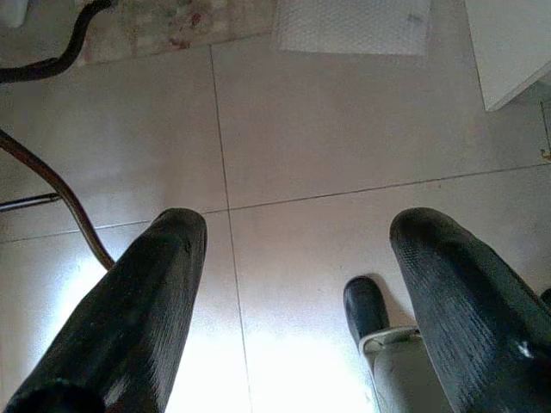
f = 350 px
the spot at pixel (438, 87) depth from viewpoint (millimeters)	632
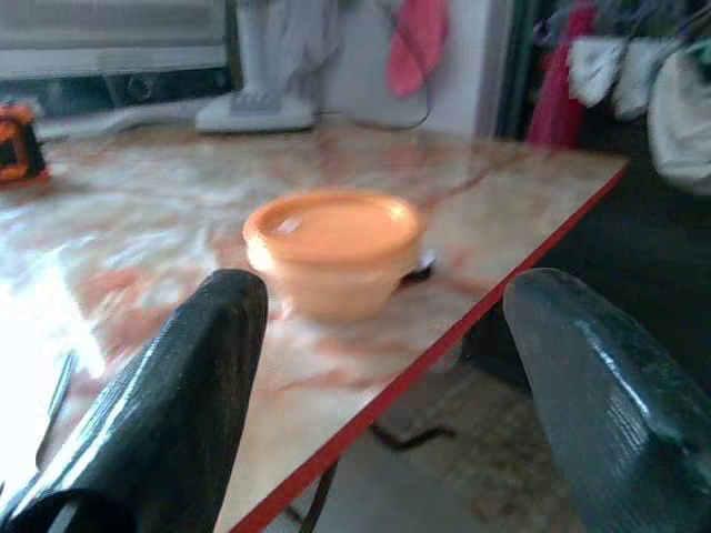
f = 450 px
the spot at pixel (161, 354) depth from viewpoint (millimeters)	66
